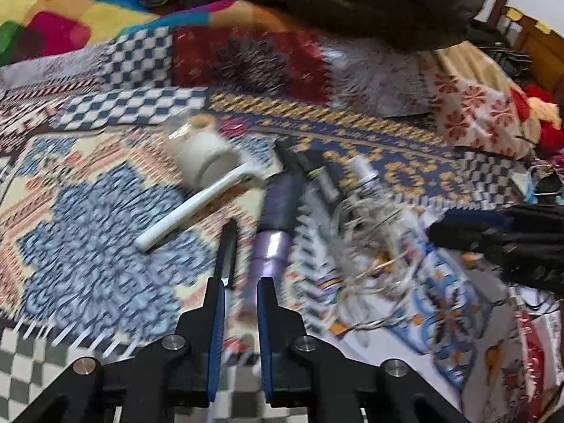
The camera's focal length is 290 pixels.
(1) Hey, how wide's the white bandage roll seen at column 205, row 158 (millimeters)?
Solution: 35 mm
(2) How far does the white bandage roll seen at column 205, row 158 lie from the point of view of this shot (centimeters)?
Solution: 17.1 cm
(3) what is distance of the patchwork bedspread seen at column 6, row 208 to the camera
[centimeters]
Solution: 17.0 cm
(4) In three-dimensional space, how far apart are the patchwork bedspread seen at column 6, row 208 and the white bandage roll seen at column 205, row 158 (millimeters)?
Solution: 162 mm
